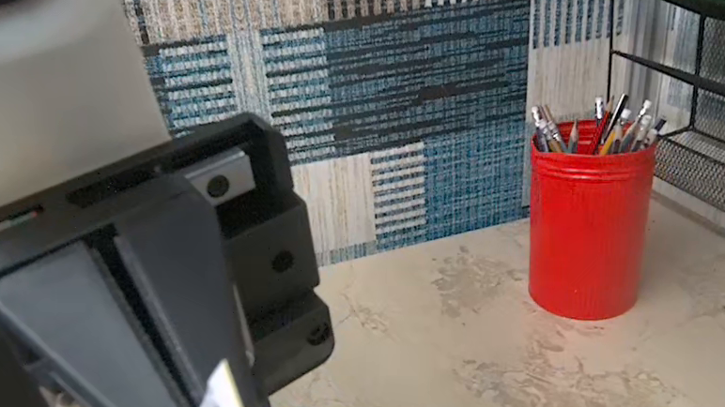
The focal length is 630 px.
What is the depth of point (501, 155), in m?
0.818
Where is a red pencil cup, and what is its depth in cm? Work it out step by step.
Pixel: (591, 194)
Opposite edges: (589, 320), (593, 156)
Span in the image = sqrt((593 - 589)**2 + (320 - 156)**2) = 164 px
Real span ~ 15.1 cm
Distance = focal length * real span / span in the image = 630 * 15.1 / 164 = 58.0 cm
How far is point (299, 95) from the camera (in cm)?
70.6
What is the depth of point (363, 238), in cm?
80.6
